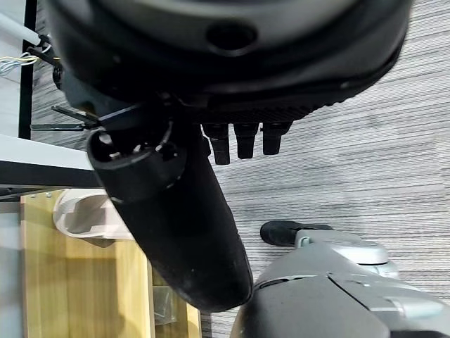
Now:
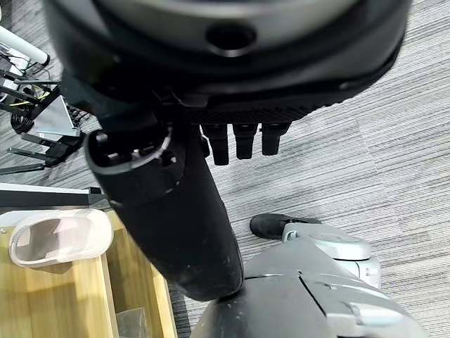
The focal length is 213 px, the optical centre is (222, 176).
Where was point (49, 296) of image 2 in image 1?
[88, 266]
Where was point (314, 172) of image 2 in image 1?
[372, 184]
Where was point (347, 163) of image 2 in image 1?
[413, 180]
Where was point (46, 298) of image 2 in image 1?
[85, 267]
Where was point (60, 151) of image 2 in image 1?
hidden
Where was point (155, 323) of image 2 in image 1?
[180, 304]
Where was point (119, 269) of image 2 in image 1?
hidden
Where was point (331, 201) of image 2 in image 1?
[385, 218]
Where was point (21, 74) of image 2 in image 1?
hidden
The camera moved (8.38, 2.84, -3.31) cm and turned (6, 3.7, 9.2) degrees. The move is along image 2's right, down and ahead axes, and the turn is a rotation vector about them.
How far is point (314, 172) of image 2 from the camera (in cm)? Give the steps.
Same point in image 1: (372, 184)
Lens distortion: small
Without the rotation = (372, 184) rotated by (-6, -3.7, -9.2) degrees = (354, 183)
Parallax in x = 354 - 314 = 40 px
Pixels from centre = 354 - 222 = 132 px
Depth = (focal length * move right - pixels from centre * move ahead) / parallax = (213 * 8.38 - 132 * (-3.31)) / 40 = (1784.94 - (-436.92)) / 40 = 2221.86 / 40 = 55.5 cm
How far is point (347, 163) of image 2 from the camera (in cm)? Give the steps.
Same point in image 1: (413, 180)
Lens distortion: small
Without the rotation = (413, 180) rotated by (-6, -3.7, -9.2) degrees = (390, 174)
Parallax in x = 390 - 347 = 43 px
Pixels from centre = 390 - 222 = 168 px
Depth = (focal length * move right - pixels from centre * move ahead) / parallax = (213 * 8.38 - 168 * (-3.31)) / 43 = (1784.94 - (-556.08)) / 43 = 2341.02 / 43 = 54.4 cm
